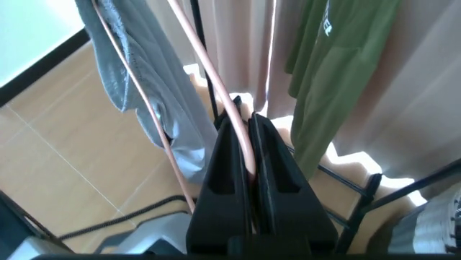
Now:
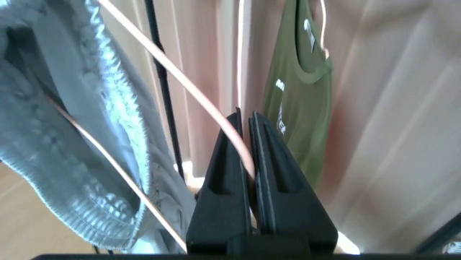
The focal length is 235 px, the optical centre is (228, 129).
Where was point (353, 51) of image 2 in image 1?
out of view
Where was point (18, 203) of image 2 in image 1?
[62, 113]
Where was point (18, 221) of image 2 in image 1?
[65, 128]
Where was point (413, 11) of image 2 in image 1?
out of view
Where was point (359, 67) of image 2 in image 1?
out of view
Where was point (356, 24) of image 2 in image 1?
out of view
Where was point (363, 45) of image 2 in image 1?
out of view
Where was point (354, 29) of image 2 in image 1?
out of view
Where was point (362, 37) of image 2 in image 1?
out of view
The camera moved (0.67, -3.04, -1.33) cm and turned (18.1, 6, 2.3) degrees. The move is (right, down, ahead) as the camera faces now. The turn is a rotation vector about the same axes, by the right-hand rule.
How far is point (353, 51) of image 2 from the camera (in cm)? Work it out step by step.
In image 1: out of view, so can't triangulate
Estimated depth: about 48.3 cm
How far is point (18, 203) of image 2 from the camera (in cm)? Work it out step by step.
In image 1: (62, 113)
Lens distortion: small
Without the rotation = (62, 113) rotated by (-18.1, -6, -2.3) degrees = (16, 199)
Shift in y = 199 - 203 = -4 px, too small to triangulate
Estimated depth: about 117.5 cm
